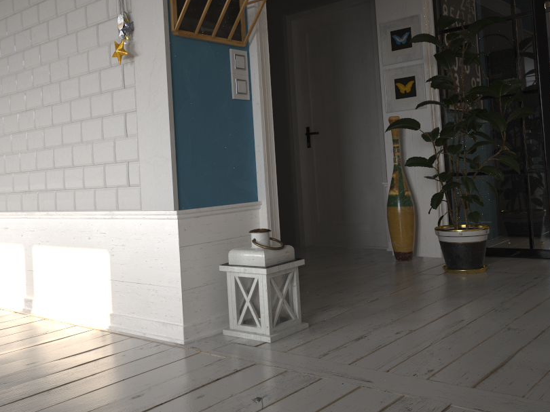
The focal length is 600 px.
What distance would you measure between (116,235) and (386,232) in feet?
9.66

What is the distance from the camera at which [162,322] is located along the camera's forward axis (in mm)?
2852

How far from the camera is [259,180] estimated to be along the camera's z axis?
3146mm

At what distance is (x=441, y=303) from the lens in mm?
3242

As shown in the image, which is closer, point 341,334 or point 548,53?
point 341,334

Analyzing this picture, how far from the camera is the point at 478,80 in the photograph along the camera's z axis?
459 cm

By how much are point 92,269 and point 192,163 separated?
2.88ft

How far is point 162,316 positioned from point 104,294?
0.46 meters

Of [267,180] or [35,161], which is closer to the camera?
[267,180]

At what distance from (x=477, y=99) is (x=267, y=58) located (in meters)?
1.79

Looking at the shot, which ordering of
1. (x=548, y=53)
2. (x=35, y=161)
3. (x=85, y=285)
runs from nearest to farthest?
1. (x=85, y=285)
2. (x=35, y=161)
3. (x=548, y=53)

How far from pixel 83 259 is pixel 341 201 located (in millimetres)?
3032

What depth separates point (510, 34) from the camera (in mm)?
4405

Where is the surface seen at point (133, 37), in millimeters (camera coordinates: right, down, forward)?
(-680, -806, 2811)

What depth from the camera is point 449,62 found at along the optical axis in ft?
13.5

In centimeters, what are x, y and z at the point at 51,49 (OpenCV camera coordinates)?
(-125, -87, 327)

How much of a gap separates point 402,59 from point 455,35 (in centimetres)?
80

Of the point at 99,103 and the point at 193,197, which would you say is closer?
the point at 193,197

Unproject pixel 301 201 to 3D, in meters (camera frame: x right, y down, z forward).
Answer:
(0.26, -0.05, 5.95)

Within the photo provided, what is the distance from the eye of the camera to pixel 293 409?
6.34ft

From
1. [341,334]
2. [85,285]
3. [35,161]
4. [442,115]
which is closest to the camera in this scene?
[341,334]

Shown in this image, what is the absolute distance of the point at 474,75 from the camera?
15.1 ft

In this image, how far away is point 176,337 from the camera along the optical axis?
2.78 m
